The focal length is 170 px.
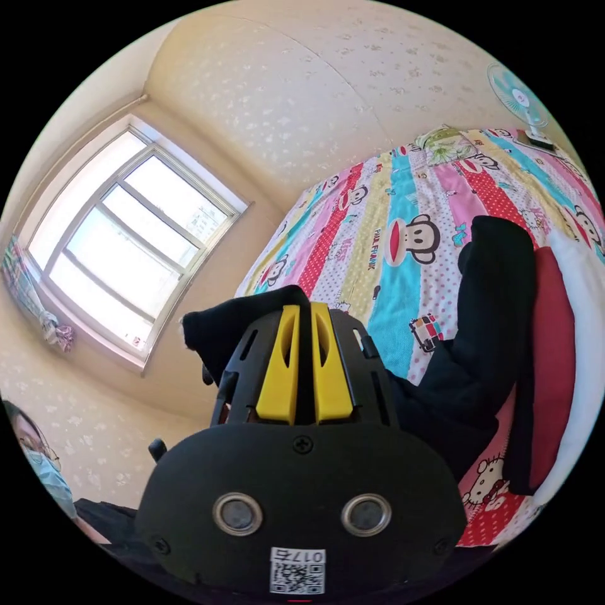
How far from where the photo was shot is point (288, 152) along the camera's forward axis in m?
1.48

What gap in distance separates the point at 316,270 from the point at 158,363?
5.922 ft

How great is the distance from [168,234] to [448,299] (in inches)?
98.04

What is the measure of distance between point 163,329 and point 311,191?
214.3 cm

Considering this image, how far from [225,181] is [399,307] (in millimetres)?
2440

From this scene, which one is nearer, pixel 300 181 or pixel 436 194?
pixel 436 194

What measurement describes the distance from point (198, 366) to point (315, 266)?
5.481ft

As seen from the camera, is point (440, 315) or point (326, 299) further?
point (326, 299)

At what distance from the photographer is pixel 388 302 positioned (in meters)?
0.47

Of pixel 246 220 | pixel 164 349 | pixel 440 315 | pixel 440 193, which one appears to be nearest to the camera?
pixel 440 315

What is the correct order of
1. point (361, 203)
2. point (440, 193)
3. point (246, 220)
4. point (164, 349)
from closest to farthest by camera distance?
point (440, 193), point (361, 203), point (164, 349), point (246, 220)

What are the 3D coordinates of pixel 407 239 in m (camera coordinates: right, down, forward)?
(0.376, -0.246, 0.530)

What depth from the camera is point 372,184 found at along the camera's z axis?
913 millimetres

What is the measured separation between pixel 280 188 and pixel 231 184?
64.1cm

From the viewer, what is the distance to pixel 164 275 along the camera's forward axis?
5.306 ft

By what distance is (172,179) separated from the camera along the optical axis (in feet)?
5.05

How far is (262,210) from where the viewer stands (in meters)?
2.11

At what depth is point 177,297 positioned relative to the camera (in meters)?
1.53

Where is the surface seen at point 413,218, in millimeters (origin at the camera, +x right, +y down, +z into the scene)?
(443, -359, 556)

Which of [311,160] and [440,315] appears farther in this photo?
[311,160]

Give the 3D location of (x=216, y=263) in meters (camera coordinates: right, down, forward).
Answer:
(-0.963, -0.514, 1.791)

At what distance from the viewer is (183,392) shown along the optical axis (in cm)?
152.8

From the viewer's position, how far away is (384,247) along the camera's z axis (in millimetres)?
589
